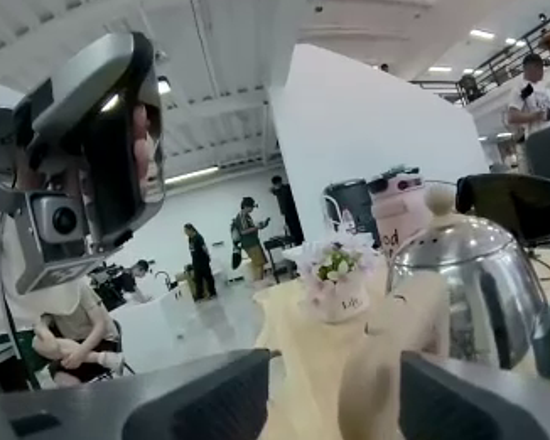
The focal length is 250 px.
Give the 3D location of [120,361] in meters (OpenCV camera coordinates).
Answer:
(-1.062, 0.919, 1.499)

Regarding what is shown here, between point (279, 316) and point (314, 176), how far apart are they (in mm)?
2581

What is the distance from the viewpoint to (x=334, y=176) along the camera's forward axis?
317.6 centimetres

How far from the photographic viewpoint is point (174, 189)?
18.086 ft

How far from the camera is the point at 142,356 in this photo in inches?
121.45

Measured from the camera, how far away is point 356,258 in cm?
51.0

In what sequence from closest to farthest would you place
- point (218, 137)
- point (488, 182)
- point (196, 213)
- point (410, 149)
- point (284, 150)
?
point (488, 182) → point (284, 150) → point (410, 149) → point (218, 137) → point (196, 213)

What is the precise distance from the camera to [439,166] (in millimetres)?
3642

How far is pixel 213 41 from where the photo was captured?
223.3cm

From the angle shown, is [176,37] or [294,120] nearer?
[176,37]

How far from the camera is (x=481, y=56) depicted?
5145 mm

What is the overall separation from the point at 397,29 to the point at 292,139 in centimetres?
589.4

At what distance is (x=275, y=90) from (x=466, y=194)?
2755 mm

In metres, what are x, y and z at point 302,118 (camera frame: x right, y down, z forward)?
(0.326, -1.293, 3.123)

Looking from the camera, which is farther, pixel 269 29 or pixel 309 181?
pixel 309 181

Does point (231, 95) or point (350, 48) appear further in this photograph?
point (350, 48)

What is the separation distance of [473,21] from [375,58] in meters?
2.887

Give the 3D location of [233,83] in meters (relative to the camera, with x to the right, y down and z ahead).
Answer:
(-0.560, -1.705, 3.039)

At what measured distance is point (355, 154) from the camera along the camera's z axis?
3277mm

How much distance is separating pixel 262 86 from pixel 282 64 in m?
0.798

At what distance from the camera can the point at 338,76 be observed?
131.23 inches

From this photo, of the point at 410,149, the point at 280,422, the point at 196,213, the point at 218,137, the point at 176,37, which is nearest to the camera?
the point at 280,422

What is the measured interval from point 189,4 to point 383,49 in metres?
6.570
